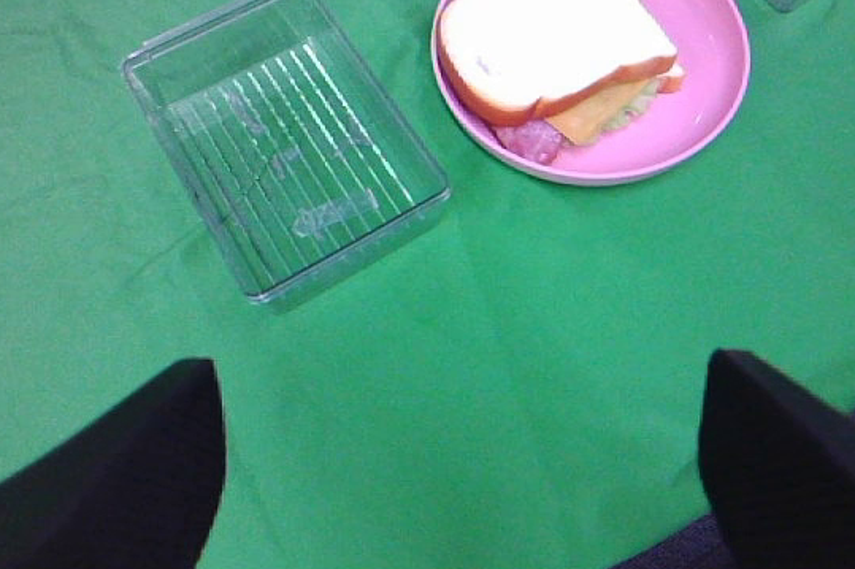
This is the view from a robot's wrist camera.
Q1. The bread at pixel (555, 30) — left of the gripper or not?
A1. No

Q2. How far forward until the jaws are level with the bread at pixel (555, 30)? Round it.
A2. 40cm

